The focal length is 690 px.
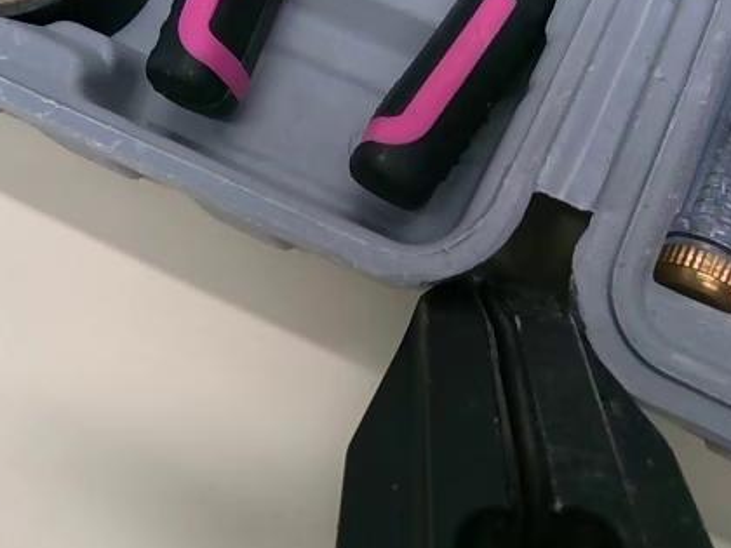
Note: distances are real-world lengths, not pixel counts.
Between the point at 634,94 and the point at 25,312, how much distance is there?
92 mm

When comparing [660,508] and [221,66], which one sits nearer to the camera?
[660,508]

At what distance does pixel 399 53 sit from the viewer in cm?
10.0

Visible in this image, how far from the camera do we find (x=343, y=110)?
0.100 metres

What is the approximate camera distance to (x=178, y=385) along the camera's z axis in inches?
3.98

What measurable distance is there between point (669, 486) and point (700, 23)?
0.208ft

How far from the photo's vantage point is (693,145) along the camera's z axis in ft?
0.281

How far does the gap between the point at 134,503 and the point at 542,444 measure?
62mm

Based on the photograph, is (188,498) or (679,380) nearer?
(679,380)

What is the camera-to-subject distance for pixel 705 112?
3.40 inches

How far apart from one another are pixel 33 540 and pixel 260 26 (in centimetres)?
7.8

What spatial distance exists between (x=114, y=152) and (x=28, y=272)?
2.8cm

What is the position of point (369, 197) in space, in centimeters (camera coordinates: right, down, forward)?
(0.1, -1.1, 9.8)

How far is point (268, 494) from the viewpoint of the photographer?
9.8 centimetres

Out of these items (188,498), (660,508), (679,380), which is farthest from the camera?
(188,498)

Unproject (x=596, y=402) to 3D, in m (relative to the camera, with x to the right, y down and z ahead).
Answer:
(0.023, 0.013, 0.068)

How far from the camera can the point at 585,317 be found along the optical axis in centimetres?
7.9

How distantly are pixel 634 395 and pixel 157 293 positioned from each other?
0.067 meters

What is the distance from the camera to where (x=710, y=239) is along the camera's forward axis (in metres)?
0.087

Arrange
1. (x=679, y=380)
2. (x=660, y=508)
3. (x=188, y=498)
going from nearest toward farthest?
(x=660, y=508)
(x=679, y=380)
(x=188, y=498)

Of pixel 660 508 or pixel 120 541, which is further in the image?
pixel 120 541

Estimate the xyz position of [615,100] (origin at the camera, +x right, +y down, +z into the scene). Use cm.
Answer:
(3.3, -2.3, 8.7)

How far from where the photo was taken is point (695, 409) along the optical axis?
78mm
